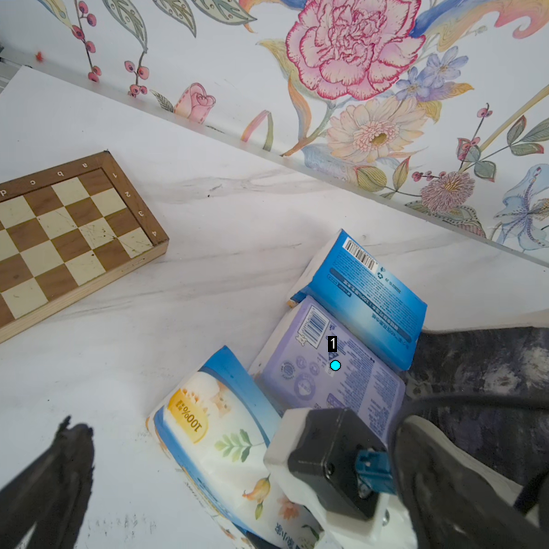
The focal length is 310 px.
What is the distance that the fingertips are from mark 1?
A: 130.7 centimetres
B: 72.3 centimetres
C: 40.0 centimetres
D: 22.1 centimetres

D

